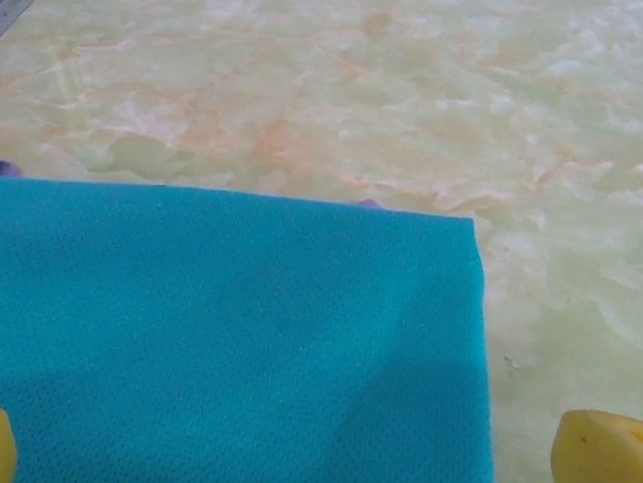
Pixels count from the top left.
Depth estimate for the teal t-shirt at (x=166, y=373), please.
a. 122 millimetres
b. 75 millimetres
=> a. 122 millimetres
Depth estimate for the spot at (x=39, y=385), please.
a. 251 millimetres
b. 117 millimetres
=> b. 117 millimetres
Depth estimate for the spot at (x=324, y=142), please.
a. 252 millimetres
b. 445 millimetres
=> a. 252 millimetres
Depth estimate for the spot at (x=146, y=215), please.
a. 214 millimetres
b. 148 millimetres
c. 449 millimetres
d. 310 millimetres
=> b. 148 millimetres
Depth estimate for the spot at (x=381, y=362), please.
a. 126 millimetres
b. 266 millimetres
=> a. 126 millimetres
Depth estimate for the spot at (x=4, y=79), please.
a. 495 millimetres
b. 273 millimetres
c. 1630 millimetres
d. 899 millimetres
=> b. 273 millimetres
